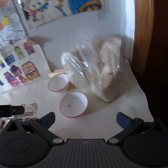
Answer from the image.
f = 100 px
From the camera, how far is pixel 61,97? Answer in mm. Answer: 356
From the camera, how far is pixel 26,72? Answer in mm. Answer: 403
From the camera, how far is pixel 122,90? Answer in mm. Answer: 315
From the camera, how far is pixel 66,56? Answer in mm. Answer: 275
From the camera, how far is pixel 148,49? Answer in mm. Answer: 237
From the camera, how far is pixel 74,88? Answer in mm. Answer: 369
